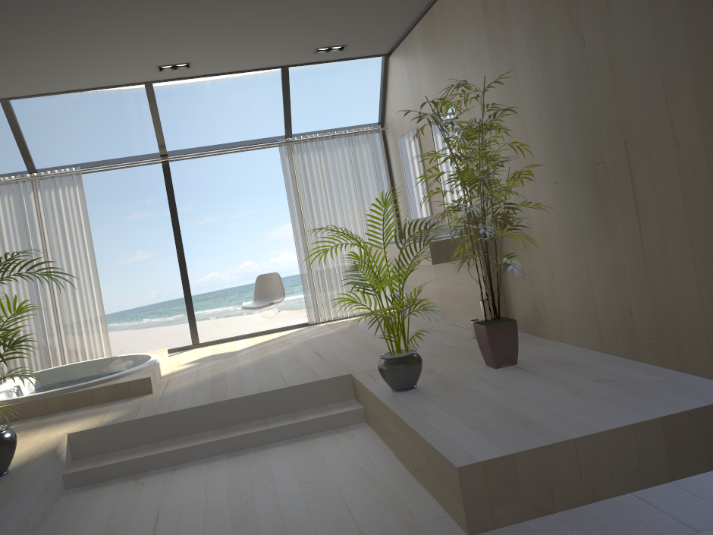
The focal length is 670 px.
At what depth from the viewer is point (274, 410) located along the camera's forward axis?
14.8 feet

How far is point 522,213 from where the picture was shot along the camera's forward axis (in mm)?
4660

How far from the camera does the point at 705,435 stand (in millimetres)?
2786

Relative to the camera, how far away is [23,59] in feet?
17.3

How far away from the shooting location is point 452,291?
5995 mm

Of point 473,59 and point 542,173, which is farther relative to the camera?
point 473,59

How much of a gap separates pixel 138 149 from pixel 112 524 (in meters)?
14.8

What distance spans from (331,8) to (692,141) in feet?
10.8

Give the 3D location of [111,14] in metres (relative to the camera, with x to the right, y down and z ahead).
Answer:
(-1.73, -1.79, 4.65)

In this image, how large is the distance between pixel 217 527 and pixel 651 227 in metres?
2.50

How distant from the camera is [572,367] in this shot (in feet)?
12.3

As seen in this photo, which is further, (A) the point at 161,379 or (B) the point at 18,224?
(B) the point at 18,224

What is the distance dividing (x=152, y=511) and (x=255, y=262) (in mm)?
14334

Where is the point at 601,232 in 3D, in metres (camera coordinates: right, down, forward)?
(1.37, -0.20, 3.76)

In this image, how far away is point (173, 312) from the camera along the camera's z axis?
56.2 ft

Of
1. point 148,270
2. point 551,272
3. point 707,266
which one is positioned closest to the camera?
point 707,266

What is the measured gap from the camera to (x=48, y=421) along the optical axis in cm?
473

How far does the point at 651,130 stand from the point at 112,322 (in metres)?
15.4

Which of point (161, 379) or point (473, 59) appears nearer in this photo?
point (473, 59)

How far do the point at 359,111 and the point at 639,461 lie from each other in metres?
15.6

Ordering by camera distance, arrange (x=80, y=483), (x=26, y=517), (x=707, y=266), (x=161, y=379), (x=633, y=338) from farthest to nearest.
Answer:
(x=161, y=379) → (x=80, y=483) → (x=633, y=338) → (x=26, y=517) → (x=707, y=266)

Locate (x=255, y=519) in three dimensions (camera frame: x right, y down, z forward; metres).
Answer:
(-0.46, 1.13, 3.09)

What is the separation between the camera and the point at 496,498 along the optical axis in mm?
2608
